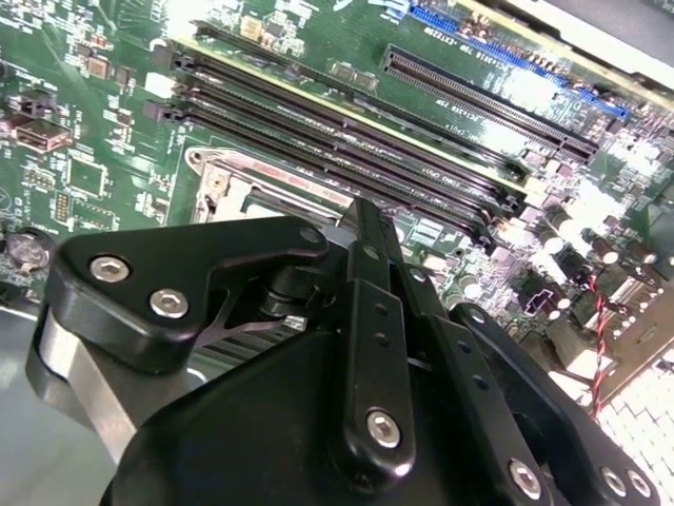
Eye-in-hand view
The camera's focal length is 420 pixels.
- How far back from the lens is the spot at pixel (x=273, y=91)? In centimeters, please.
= 16.0
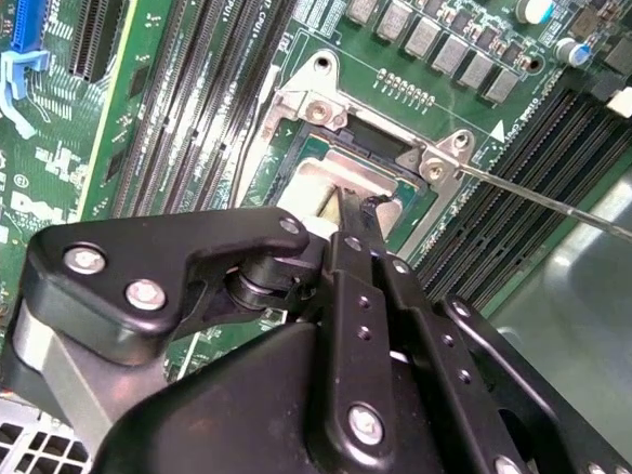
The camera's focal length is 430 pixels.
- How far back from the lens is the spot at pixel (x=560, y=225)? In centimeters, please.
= 17.2
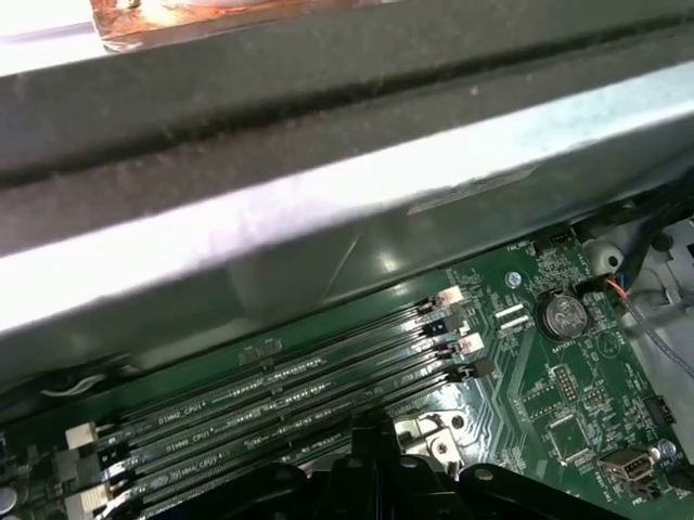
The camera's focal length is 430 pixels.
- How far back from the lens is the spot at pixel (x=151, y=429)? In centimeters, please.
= 15.9
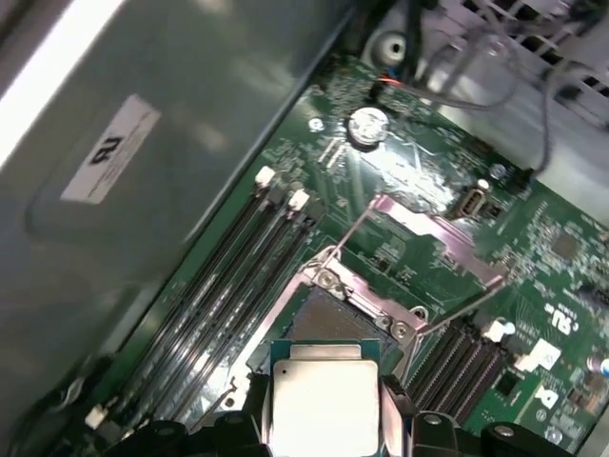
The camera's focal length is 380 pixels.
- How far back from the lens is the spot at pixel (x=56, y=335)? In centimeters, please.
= 13.2
